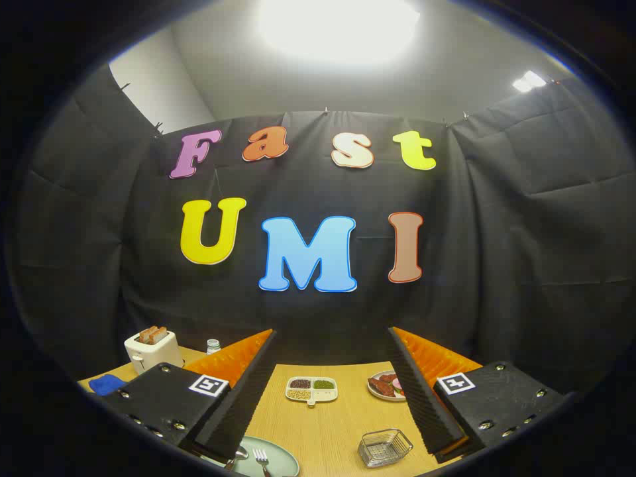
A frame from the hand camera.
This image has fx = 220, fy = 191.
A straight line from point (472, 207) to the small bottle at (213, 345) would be 107.9 cm long.
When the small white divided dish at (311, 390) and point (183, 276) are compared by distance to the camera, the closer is the small white divided dish at (311, 390).
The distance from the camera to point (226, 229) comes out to 79.8 cm.
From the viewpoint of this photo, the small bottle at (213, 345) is 50.0 cm away.
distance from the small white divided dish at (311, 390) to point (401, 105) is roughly 230.3 cm
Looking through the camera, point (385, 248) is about 76.4 cm away.
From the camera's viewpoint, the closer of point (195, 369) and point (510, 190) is point (195, 369).
